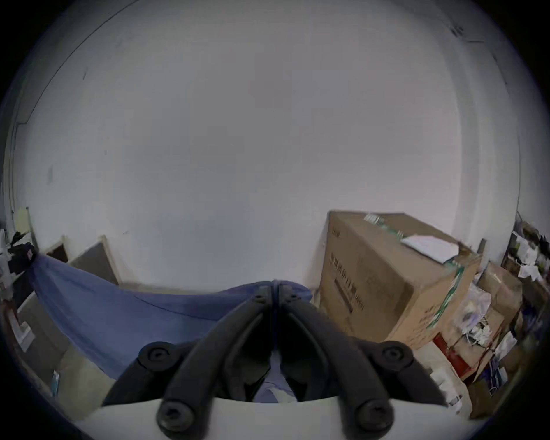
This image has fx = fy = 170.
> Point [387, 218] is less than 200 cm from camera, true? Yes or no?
Yes.
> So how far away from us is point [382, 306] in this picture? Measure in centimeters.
37.6
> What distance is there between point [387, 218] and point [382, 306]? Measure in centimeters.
61.1
